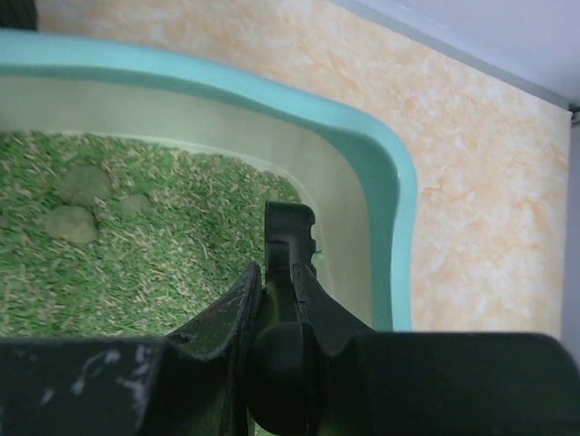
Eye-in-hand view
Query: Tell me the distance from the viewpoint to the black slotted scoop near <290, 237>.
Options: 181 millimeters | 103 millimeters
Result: 181 millimeters
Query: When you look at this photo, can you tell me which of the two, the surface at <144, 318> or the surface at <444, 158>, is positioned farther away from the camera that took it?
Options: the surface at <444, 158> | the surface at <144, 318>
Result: the surface at <444, 158>
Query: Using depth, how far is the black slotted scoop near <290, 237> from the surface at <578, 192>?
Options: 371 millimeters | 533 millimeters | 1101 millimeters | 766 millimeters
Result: 533 millimeters
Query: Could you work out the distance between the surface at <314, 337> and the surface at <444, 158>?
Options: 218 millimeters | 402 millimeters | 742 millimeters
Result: 402 millimeters
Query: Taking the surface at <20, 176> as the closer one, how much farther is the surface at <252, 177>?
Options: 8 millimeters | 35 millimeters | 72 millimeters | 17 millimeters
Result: 72 millimeters
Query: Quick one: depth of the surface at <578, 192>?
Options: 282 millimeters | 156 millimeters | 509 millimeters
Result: 509 millimeters
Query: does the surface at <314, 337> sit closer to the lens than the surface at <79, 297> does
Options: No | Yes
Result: Yes
